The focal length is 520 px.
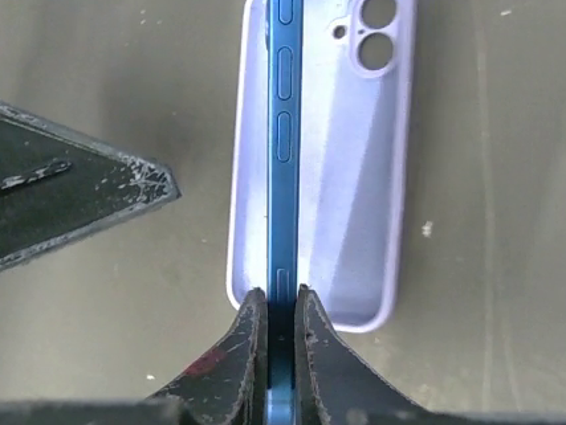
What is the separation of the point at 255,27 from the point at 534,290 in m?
0.167

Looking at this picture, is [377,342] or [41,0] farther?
[41,0]

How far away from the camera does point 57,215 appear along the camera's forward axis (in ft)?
0.552

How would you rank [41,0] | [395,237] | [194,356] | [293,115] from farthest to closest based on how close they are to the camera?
1. [41,0]
2. [194,356]
3. [395,237]
4. [293,115]

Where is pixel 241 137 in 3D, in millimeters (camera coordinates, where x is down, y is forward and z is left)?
(-35, 243, 19)

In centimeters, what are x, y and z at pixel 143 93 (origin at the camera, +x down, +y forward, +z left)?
(-6.2, 27.3, 7.2)

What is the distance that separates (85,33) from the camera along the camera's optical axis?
29.1 centimetres

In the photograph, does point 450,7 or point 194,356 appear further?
point 194,356

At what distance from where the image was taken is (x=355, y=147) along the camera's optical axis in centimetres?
22.2

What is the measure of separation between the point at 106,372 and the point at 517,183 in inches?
8.86

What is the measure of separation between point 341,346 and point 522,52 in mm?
154

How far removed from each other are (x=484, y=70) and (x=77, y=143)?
0.153m

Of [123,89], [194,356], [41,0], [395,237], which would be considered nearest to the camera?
[395,237]

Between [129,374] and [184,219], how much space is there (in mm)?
89

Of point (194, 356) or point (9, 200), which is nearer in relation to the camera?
point (9, 200)

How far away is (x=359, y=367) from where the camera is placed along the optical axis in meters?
0.090

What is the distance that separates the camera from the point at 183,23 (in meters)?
0.264

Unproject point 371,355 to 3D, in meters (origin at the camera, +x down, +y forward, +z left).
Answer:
(0.061, 0.218, -0.038)

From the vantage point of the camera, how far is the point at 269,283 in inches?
5.10

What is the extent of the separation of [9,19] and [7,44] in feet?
0.050

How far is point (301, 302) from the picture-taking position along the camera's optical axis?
0.425 feet

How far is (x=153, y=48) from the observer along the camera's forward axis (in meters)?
0.271

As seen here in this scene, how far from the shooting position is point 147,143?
10.68 inches
